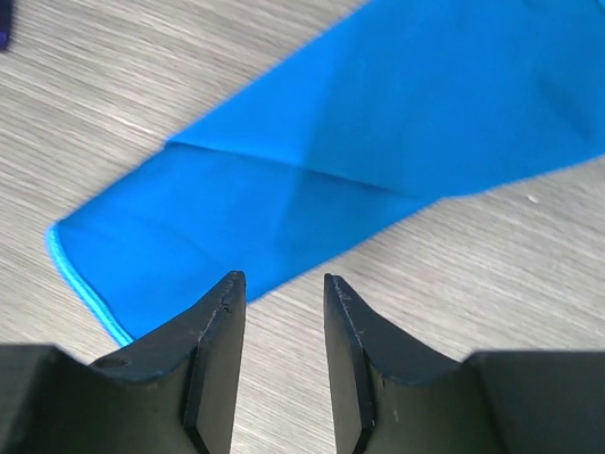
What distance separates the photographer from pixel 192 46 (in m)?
0.20

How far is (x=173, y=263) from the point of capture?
203 millimetres

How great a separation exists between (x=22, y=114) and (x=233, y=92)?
0.384ft

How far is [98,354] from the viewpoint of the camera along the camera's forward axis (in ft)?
0.83

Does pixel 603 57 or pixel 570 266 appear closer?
pixel 603 57

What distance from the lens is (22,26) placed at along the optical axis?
214 millimetres

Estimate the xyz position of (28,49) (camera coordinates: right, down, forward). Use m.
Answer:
(-0.136, -0.088, 0.216)

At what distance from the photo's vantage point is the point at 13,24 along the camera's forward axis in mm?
214

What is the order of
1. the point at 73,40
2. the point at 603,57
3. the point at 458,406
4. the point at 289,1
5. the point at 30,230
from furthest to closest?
1. the point at 30,230
2. the point at 73,40
3. the point at 289,1
4. the point at 603,57
5. the point at 458,406

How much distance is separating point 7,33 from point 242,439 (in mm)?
244

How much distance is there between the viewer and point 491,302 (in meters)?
0.20

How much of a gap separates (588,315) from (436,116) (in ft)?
0.36

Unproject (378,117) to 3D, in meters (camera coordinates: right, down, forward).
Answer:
(0.028, -0.041, 0.169)

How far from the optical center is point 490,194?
187 millimetres

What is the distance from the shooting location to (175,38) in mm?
199

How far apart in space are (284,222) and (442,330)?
0.291ft

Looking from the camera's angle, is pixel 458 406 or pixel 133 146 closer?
pixel 458 406

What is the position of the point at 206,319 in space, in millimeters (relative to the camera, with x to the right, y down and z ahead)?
(-22, 21, 100)

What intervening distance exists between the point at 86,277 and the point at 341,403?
156 millimetres

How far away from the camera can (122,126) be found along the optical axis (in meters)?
0.21

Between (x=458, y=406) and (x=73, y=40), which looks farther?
(x=73, y=40)

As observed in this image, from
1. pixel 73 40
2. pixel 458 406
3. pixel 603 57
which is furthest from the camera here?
pixel 73 40

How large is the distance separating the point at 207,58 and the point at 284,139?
0.06 metres
